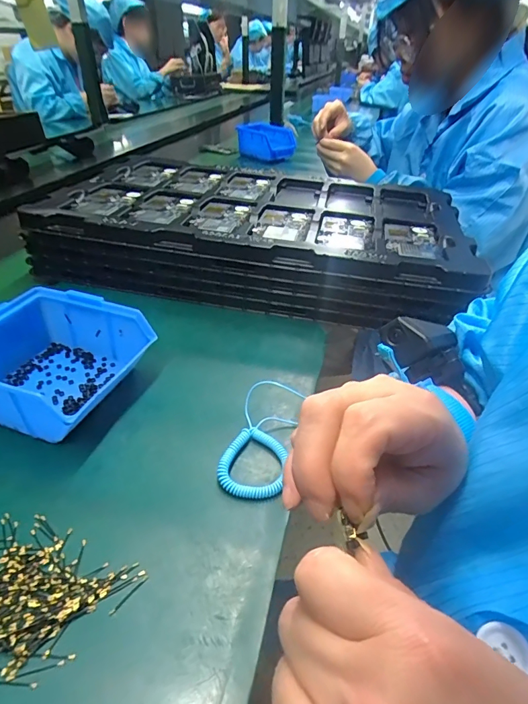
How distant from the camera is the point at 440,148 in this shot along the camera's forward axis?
0.741m

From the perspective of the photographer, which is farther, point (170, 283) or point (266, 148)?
point (266, 148)

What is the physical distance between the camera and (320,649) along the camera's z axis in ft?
0.362

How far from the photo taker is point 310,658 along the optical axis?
4.38 inches

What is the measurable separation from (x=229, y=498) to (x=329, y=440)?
0.175m

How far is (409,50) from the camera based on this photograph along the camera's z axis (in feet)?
2.169

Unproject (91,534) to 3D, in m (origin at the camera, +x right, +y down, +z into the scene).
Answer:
(-0.115, 0.121, 0.271)

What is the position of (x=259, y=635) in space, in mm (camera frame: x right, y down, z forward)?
(-2, 160, 230)

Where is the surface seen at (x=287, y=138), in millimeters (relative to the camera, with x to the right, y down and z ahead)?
(64, -578, 1101)

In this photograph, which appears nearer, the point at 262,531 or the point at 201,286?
the point at 262,531

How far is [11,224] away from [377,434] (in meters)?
0.812

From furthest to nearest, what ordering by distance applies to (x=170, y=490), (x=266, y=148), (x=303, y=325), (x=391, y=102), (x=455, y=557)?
1. (x=391, y=102)
2. (x=266, y=148)
3. (x=303, y=325)
4. (x=170, y=490)
5. (x=455, y=557)

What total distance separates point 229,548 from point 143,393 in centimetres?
16.6

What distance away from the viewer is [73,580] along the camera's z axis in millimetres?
247

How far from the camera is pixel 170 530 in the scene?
0.910ft

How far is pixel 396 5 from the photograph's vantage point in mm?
641

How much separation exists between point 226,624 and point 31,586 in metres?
0.119

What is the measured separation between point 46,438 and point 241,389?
173 millimetres

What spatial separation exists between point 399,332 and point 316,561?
0.174m

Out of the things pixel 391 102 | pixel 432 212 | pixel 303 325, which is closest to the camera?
pixel 303 325

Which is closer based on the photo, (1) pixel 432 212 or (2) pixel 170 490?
(2) pixel 170 490

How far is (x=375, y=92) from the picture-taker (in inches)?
83.22

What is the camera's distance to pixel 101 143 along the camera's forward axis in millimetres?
1240
